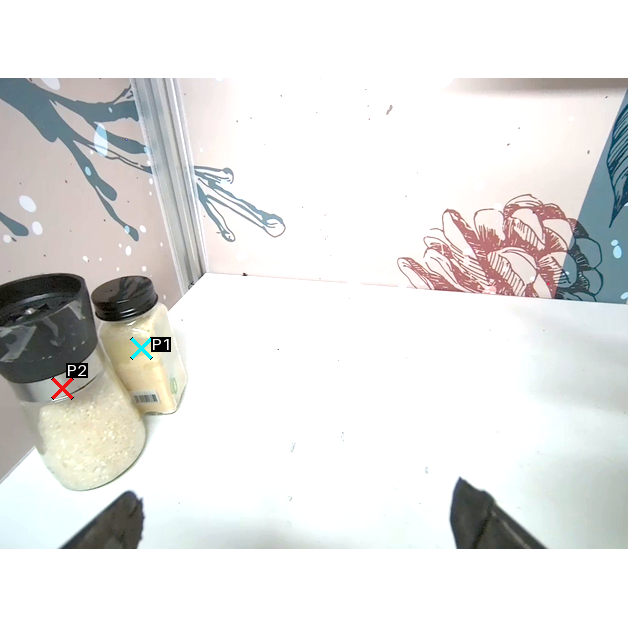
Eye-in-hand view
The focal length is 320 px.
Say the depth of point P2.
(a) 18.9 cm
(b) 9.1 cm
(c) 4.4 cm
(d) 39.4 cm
(a)
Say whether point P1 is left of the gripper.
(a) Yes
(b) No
(a)
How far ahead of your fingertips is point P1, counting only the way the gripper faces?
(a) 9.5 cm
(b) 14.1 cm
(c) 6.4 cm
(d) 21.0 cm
(b)
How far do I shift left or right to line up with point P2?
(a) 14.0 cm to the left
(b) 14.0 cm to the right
(a)
